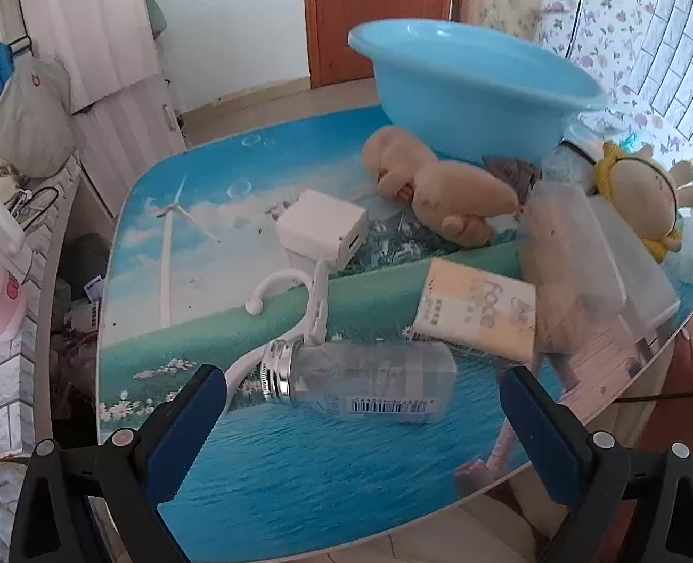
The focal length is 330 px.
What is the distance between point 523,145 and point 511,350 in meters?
0.173

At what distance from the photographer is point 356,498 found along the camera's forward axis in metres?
0.125

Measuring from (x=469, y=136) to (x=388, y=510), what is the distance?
251 millimetres

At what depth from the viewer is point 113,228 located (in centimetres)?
85.7

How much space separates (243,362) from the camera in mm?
165

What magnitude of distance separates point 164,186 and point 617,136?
1.630 metres

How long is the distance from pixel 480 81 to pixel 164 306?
0.809 feet

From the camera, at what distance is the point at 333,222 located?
0.620 ft

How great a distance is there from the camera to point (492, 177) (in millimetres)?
173

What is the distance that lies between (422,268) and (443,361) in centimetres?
7.9

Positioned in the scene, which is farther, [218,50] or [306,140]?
[218,50]

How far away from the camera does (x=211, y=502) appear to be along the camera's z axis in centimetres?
12.4

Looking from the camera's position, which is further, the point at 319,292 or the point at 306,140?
the point at 306,140

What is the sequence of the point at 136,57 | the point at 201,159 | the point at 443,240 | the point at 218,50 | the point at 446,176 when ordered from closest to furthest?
the point at 446,176, the point at 443,240, the point at 201,159, the point at 136,57, the point at 218,50

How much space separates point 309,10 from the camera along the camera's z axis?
116.6 cm

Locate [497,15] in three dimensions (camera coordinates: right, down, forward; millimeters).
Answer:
(803, -1447, 1191)

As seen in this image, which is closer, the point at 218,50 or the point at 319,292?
the point at 319,292

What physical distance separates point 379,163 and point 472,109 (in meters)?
0.080

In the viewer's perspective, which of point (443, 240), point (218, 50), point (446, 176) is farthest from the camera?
point (218, 50)

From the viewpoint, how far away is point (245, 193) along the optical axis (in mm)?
249

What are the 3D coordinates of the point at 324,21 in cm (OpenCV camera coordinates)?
(-12.6, -128.4, 124.2)

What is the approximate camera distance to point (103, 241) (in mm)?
833

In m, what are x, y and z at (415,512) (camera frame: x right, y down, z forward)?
(0.030, 0.105, 0.119)
